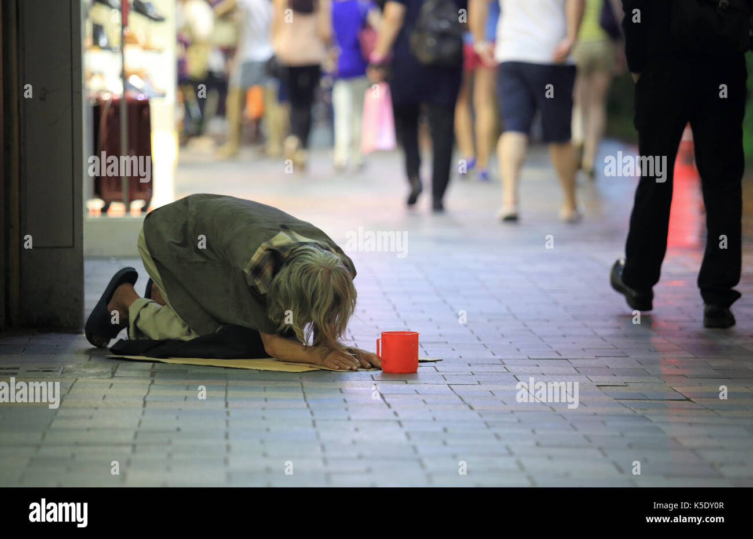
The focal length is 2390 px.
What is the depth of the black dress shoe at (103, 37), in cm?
1653.1
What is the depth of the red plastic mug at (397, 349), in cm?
950.8
